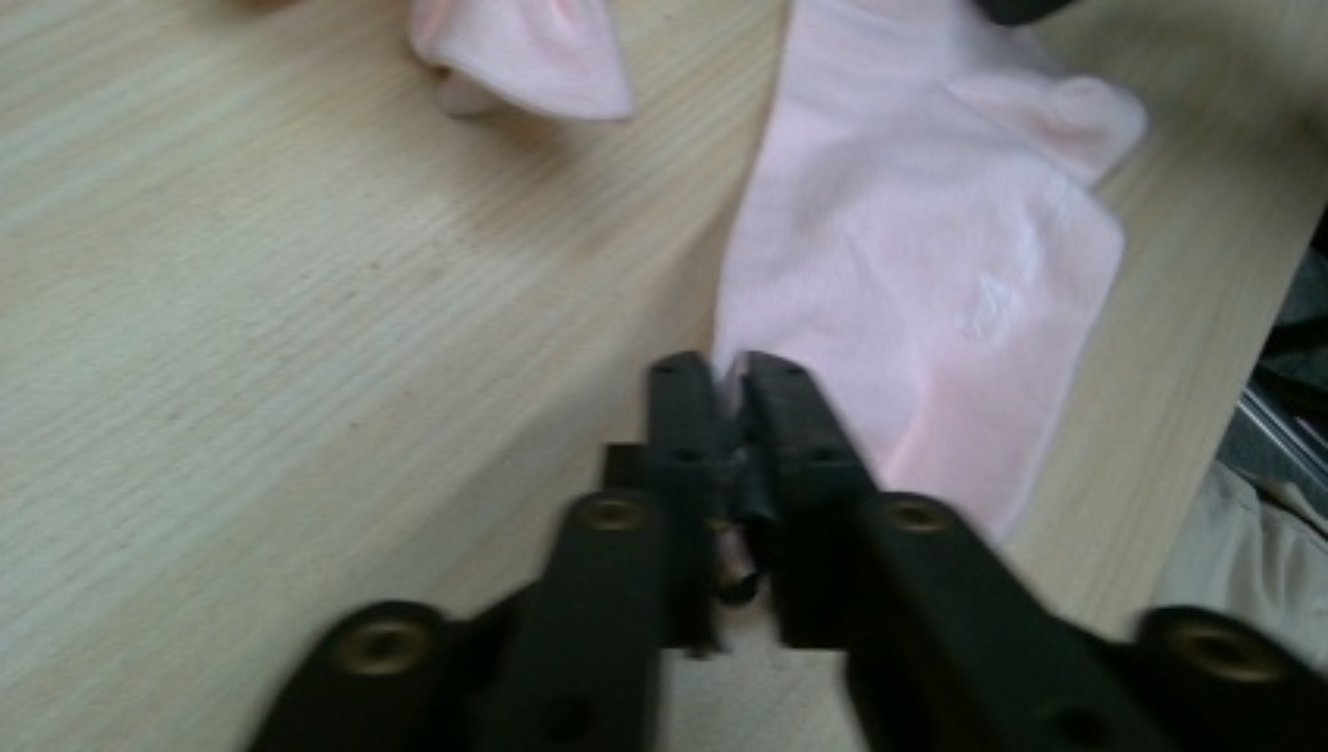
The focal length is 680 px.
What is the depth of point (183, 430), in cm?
10.1
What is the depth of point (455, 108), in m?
0.130
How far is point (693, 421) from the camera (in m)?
0.084
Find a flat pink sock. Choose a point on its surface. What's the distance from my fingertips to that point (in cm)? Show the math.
Where the fingertips would meet: pixel (725, 415), depth ≈ 11.2 cm
Flat pink sock: pixel (922, 283), depth ≈ 12.7 cm
Ahead = object depth - fingertip depth = 12.7 - 11.2 = 1.5 cm
Right of the fingertips ≈ 3.8 cm
Down from the fingertips ≈ -2.4 cm
Straight-line distance = √(ahead² + right² + down²) = √(1.5² + 3.8² + (-2.4)²) = 4.7 cm
